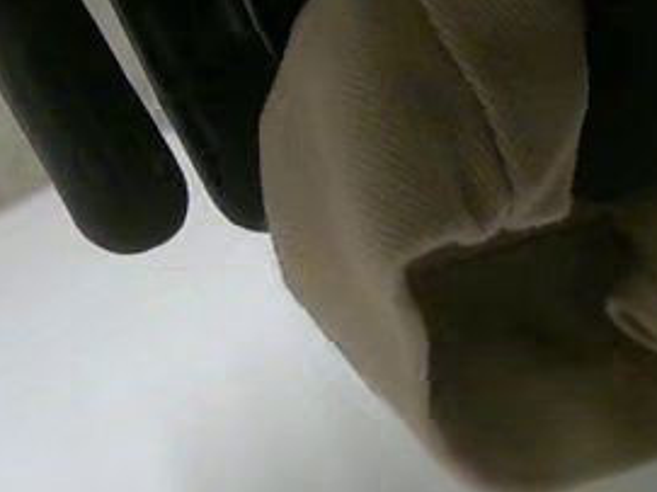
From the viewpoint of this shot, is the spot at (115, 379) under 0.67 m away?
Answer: Yes
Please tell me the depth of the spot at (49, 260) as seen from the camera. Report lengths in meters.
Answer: About 0.516 m from the camera.
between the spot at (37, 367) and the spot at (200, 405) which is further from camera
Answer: The spot at (37, 367), I'd say.
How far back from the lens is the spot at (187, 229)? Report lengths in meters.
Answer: Close to 0.475 m.
